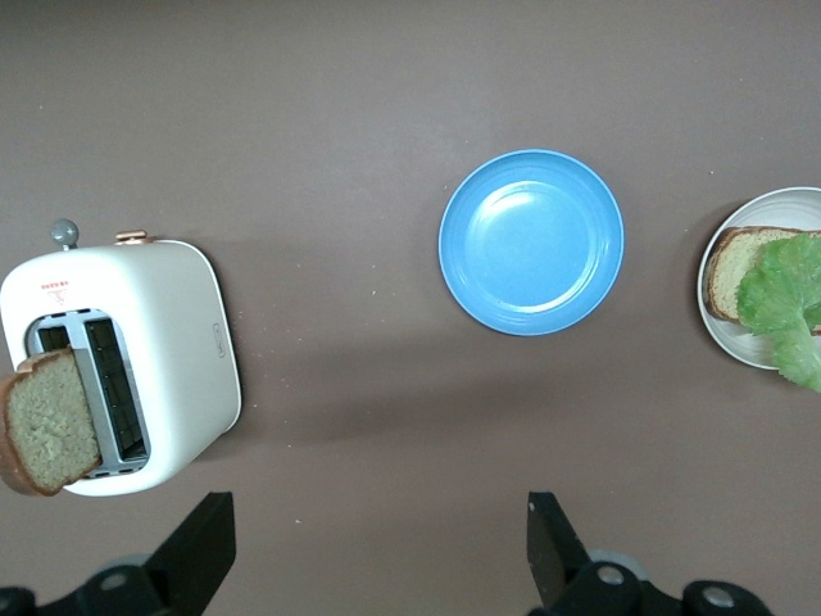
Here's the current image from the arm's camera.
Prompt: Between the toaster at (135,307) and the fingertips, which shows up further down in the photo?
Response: the fingertips

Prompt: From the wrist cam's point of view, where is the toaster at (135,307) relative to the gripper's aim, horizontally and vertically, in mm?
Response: left 225 millimeters; up 45 millimeters

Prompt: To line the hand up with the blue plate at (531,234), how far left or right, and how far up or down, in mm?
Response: right 138 millimeters; up 115 millimeters

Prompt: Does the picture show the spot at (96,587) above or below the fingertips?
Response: below

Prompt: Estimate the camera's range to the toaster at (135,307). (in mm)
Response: 415 millimeters

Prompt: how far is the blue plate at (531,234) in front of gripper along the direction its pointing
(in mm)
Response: 393 millimeters

